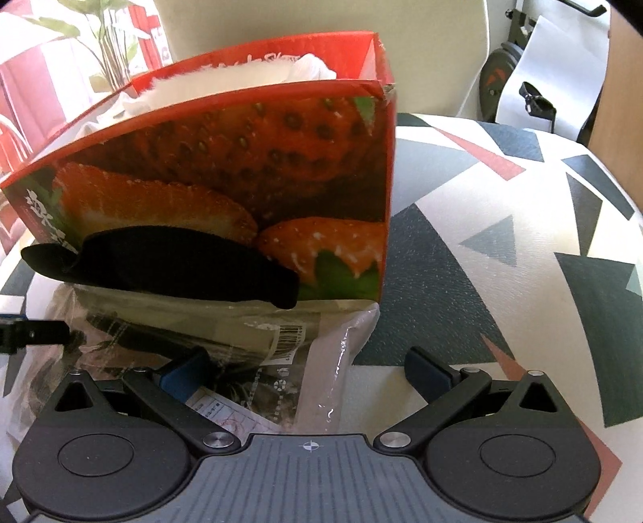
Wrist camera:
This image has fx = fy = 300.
camera to pixel [534, 241] distance pls
[A] 4 cm [B] 2 cm [C] 19 cm [D] 9 cm
-> C
Pick the nearer of pixel [285, 143] and pixel [477, 113].
[A] pixel [285, 143] [B] pixel [477, 113]
-> A
How far does the camera sit from pixel [95, 140]?
[A] 5 cm [B] 23 cm [C] 11 cm
-> C
Check which of pixel [269, 237] and pixel [298, 103] is farther from the camera.
[A] pixel [269, 237] [B] pixel [298, 103]
-> A
Depth to pixel [344, 171], please.
[A] 11 cm [B] 6 cm
-> A
